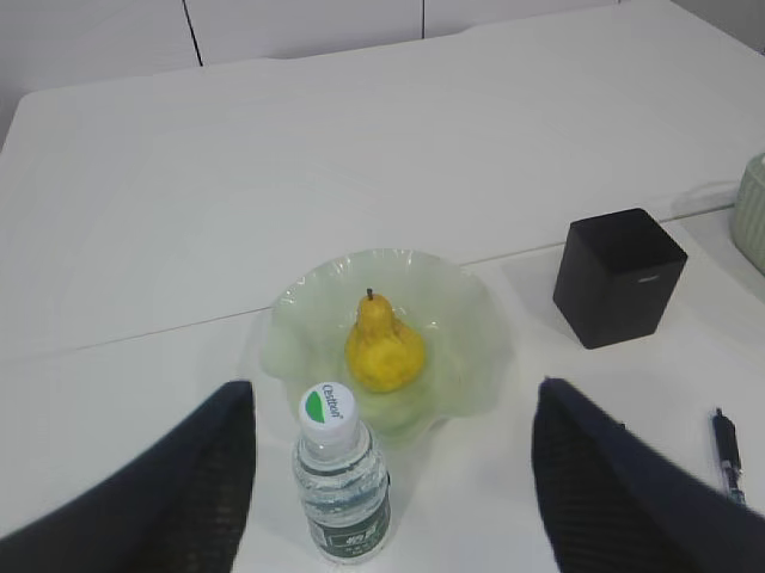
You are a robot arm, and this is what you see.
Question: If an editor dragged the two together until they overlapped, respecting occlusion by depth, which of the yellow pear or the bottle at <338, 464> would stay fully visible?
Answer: the bottle

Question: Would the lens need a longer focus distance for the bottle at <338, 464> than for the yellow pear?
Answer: no

